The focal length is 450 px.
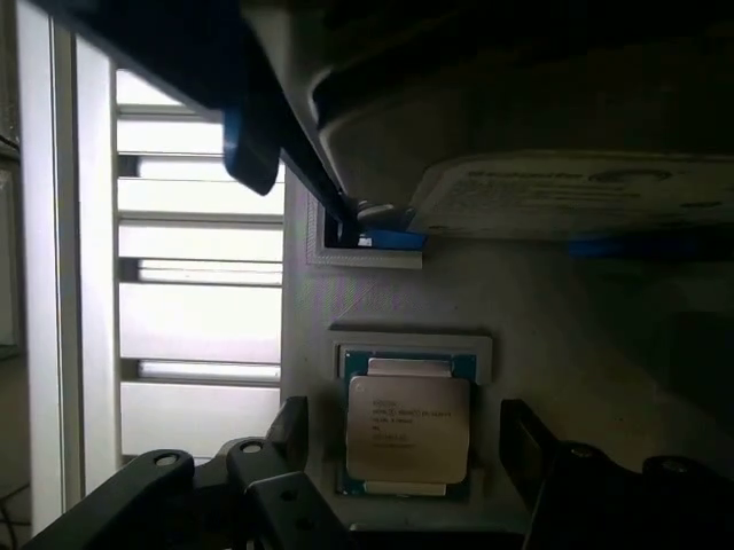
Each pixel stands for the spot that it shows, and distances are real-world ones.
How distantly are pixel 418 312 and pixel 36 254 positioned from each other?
0.489 feet

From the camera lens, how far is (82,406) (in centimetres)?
18.2

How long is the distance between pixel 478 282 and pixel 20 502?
1352 mm

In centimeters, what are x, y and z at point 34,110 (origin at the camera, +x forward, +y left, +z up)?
(17.0, 12.6, 6.5)

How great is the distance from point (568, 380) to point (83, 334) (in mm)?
190

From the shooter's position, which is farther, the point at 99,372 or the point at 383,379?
the point at 99,372

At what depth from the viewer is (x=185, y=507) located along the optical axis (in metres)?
0.09

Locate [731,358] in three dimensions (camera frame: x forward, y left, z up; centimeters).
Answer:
(15.1, -12.3, -2.6)

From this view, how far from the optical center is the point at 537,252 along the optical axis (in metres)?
0.16

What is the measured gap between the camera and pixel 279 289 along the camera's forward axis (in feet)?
0.57

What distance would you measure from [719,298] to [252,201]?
0.17 metres

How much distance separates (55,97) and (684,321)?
0.25 metres

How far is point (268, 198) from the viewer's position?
0.563ft

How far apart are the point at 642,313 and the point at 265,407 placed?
146 mm

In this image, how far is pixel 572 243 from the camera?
159mm

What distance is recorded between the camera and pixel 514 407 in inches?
5.62

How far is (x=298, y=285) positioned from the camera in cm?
16.5

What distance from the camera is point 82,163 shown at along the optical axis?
174 millimetres

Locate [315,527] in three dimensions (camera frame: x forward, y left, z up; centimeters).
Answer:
(7.2, 0.8, -4.0)
